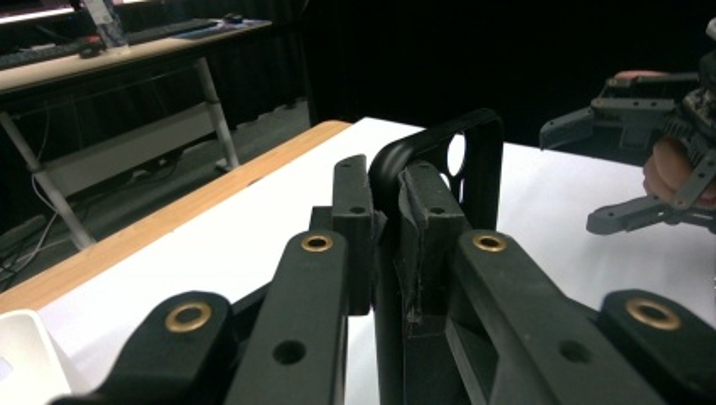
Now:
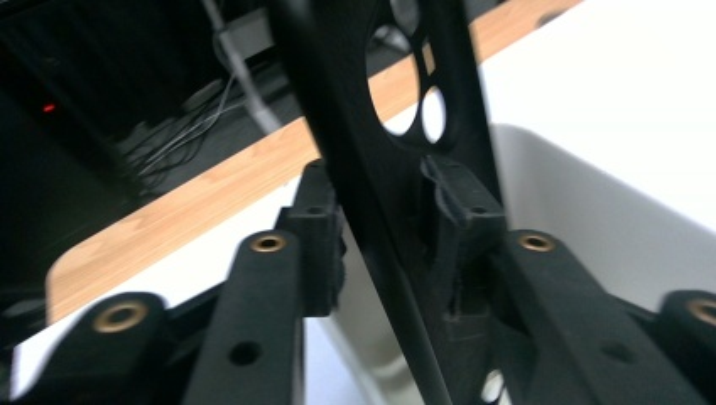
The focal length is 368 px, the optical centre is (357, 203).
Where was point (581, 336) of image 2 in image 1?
on the gripper
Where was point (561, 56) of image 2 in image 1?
[235, 218]
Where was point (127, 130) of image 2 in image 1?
out of view
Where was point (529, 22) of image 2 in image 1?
[243, 185]
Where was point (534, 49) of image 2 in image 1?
[221, 213]
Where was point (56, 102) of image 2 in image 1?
out of view
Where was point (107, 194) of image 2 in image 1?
out of view
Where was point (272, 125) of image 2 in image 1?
hidden
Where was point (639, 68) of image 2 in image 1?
[274, 226]
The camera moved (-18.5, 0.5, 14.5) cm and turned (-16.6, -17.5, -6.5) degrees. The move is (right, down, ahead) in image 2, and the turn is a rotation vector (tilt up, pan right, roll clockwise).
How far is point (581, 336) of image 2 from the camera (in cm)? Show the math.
Match in image 1: it moves with the camera, so can't triangulate
Estimated depth: about 5.3 cm
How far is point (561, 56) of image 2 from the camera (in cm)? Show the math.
Match in image 1: (235, 218)
Lens distortion: small
Corrected for the turn = (235, 218) rotated by (16.6, 17.5, 6.5) degrees = (355, 103)
Parallax in x = 355 - 561 = -206 px
Pixels from centre = 355 - 357 = -2 px
Depth = (focal length * move right - pixels from centre * move ahead) / parallax = (368 * (-18.5) - (-2) * 14.5) / (-206) = (-6808 - (-29)) / (-206) = -6779 / (-206) = 32.9 cm
